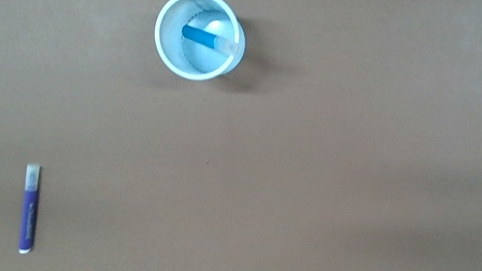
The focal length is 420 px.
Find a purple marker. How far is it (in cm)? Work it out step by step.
Position in the image: (27, 232)
Edge pixels: (25, 253), (34, 164)
Apparent span = sqrt((34 - 25)^2 + (253 - 164)^2) = 89 px
Physical span ≈ 13.1 cm
Distance from the camera = focal length * physical span / apparent span = 420 * 13.1 / 89 = 61.8 cm
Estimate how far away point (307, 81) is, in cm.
53.7
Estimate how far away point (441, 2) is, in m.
0.512
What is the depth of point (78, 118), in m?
0.557
